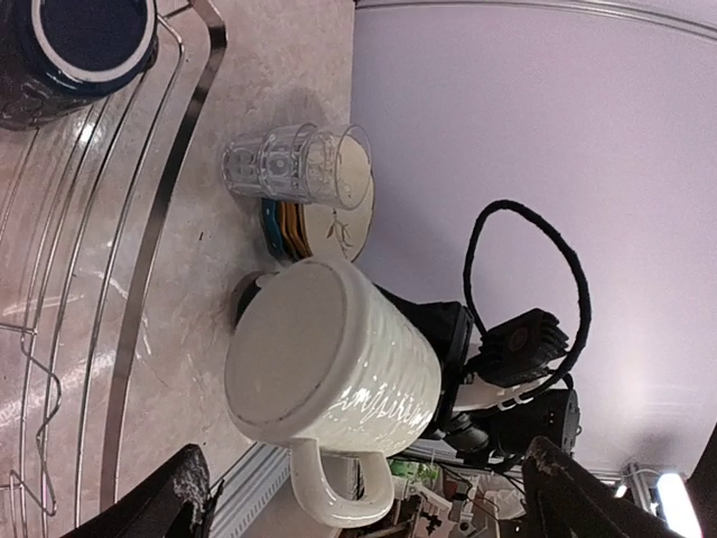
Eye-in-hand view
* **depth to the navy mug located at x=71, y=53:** 0.12 m
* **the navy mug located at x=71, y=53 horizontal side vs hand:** left
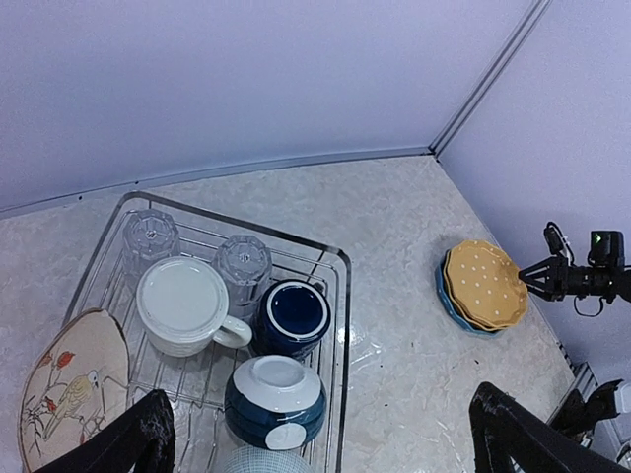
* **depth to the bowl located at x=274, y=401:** 0.30 m
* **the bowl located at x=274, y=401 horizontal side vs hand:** left
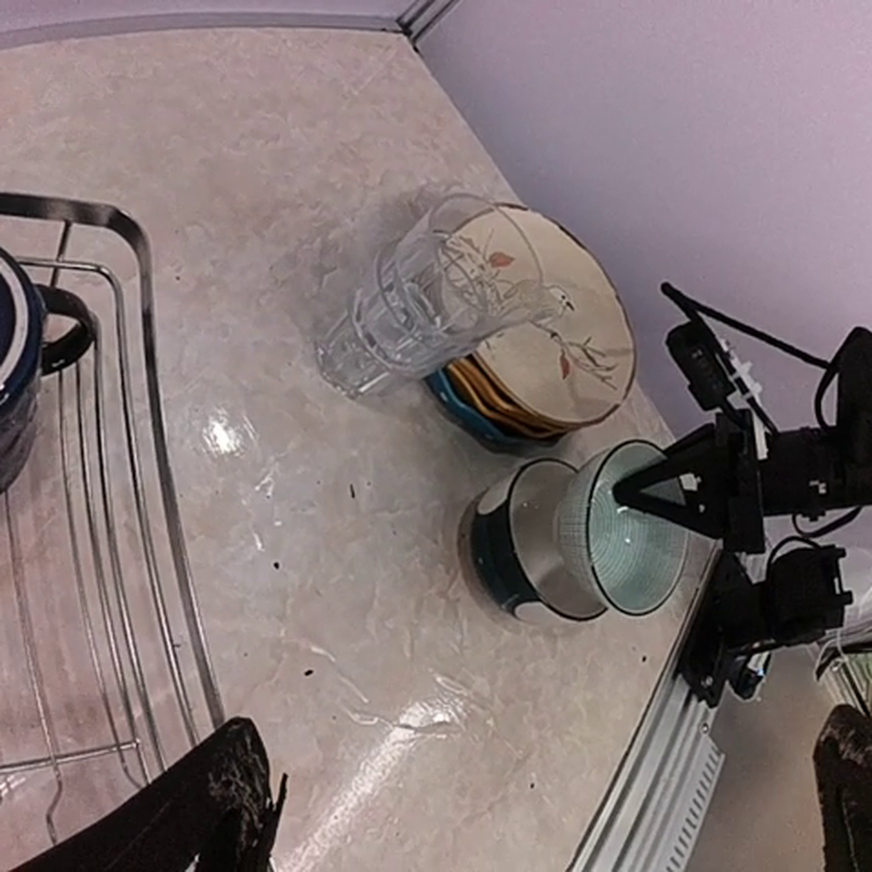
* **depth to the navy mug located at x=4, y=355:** 0.16 m
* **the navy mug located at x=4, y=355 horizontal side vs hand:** left
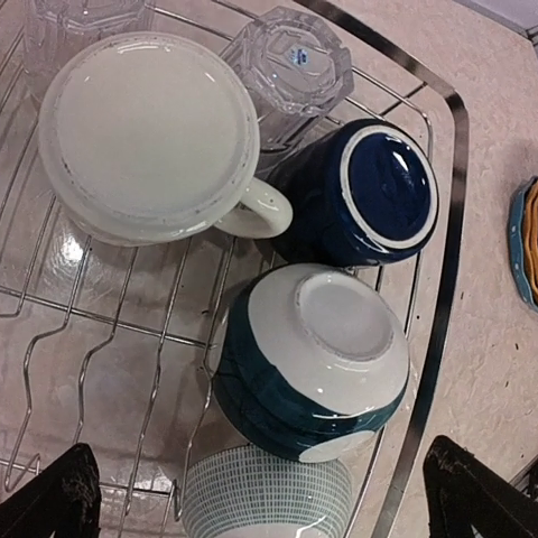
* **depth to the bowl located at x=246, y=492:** 0.18 m
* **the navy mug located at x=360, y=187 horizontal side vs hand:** right
